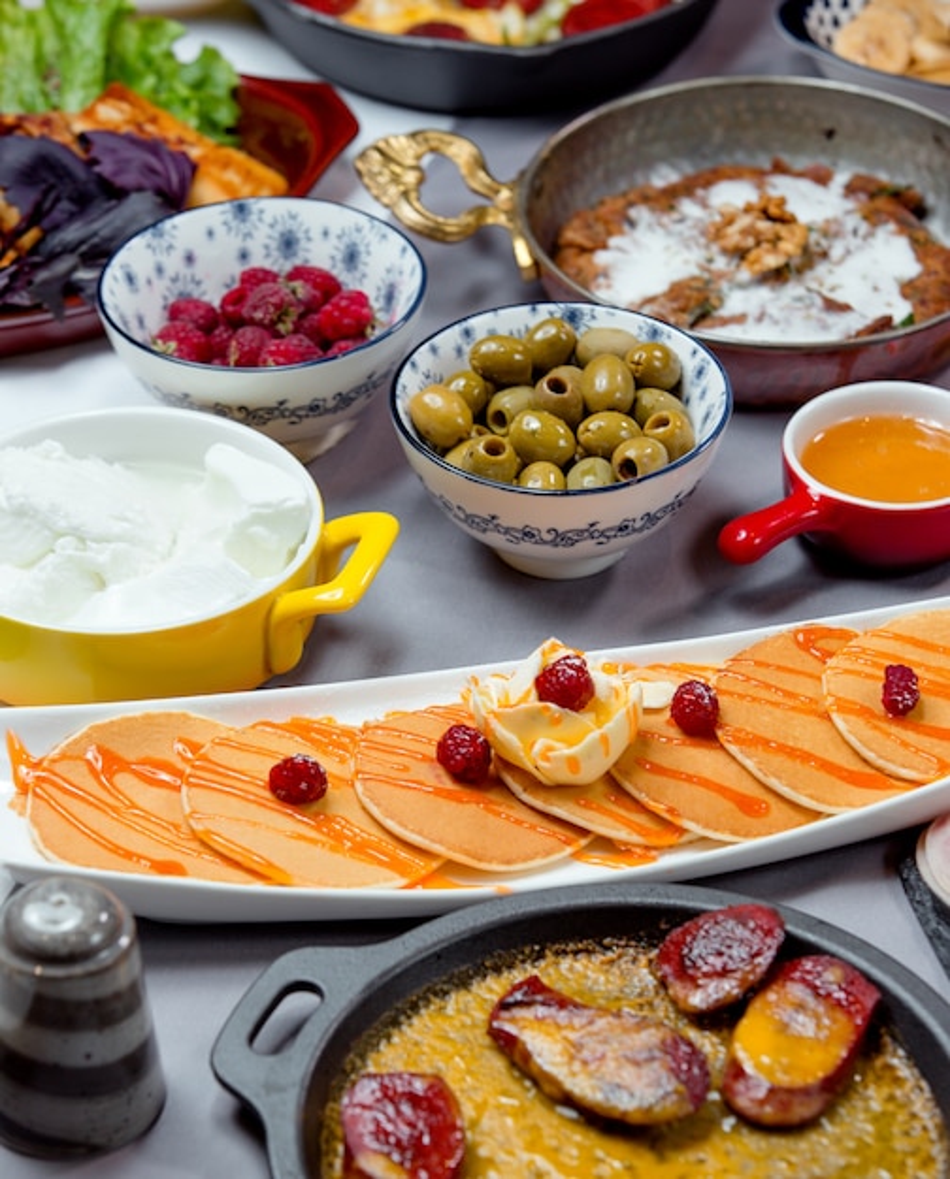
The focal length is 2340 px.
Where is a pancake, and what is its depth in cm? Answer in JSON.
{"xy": [291, 827], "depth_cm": 67.7}
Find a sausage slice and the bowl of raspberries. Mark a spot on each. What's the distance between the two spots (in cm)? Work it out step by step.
Sausage slice: pixel (600, 1055), depth ≈ 61.3 cm
Bowl of raspberries: pixel (264, 313), depth ≈ 83.9 cm
Offset in the image plane ≈ 24.6 cm
Depth offset = 83.9 - 61.3 = 22.6 cm
Total distance = √(offset in the image plane² + depth offset²) = √(24.6² + 22.6²) = 33.4 cm
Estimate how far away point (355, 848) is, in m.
0.676
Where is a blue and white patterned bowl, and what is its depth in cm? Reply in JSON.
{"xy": [560, 515], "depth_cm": 76.4}
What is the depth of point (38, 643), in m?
0.712
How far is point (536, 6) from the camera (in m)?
1.098
